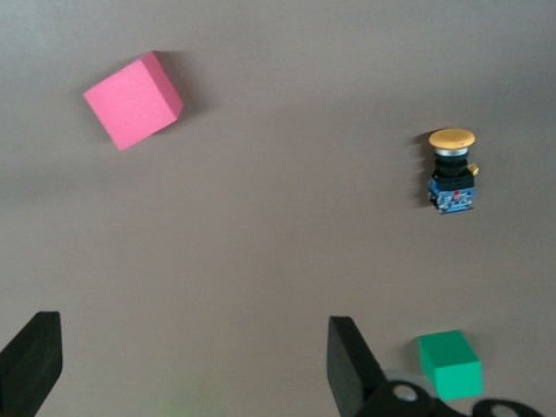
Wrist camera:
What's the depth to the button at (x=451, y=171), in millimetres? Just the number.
431
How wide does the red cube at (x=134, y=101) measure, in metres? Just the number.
0.073
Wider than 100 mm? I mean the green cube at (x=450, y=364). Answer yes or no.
No
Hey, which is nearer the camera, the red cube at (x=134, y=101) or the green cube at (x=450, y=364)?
red cube
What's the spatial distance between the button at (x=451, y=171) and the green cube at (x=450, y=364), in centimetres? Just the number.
21.8
